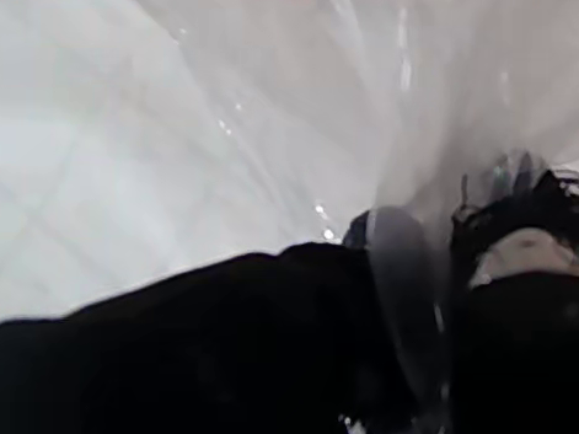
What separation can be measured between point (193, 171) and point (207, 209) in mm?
30

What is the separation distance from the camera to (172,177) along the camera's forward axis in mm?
511

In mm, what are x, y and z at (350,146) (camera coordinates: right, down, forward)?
(43, -48, 458)

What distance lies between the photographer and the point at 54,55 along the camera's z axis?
0.560 m

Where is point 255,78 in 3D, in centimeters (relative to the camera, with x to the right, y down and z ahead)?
(-2.2, -9.9, 49.2)

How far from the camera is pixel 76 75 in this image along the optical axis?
551mm

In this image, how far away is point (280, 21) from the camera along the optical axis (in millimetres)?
480

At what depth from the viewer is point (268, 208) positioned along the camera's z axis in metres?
0.481

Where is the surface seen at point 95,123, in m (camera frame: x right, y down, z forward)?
(-0.140, -0.071, 0.542)

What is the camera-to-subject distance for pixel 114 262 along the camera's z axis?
52.5cm

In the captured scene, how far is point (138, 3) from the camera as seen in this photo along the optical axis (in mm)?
534

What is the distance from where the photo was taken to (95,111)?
54.3cm

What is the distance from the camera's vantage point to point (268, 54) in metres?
0.486
